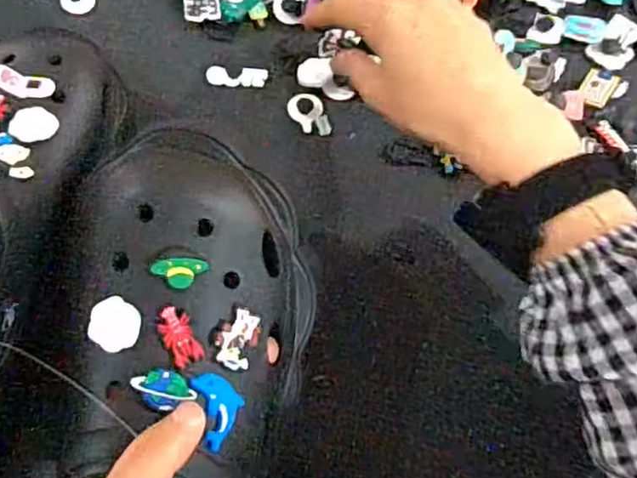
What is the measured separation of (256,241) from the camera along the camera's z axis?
299 millimetres

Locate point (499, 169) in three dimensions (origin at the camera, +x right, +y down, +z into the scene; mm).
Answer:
(83, -33, 332)

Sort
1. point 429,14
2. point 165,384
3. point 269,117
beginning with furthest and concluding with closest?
point 269,117, point 429,14, point 165,384

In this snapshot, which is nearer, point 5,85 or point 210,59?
point 5,85

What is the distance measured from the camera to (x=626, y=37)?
0.501 metres

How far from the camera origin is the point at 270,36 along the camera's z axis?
0.459 meters

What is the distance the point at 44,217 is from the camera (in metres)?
0.301

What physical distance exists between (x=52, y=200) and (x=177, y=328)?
9.6cm

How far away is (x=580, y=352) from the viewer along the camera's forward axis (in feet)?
1.000

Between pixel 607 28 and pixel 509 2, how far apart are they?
69 mm

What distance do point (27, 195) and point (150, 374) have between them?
0.105m

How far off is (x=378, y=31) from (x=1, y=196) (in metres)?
0.215

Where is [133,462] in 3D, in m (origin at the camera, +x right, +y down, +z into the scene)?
(-0.072, 0.087, 0.243)

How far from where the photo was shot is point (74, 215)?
0.320 m

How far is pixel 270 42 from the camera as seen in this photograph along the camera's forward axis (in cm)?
45.6

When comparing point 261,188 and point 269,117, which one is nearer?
point 261,188

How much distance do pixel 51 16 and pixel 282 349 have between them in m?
0.305

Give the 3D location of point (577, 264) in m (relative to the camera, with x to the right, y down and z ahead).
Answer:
(0.111, 0.011, 0.314)

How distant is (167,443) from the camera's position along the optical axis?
25.1cm

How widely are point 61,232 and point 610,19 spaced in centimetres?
41.3

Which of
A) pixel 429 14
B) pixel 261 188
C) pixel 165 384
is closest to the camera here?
pixel 165 384

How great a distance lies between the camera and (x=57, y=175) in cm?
30.8
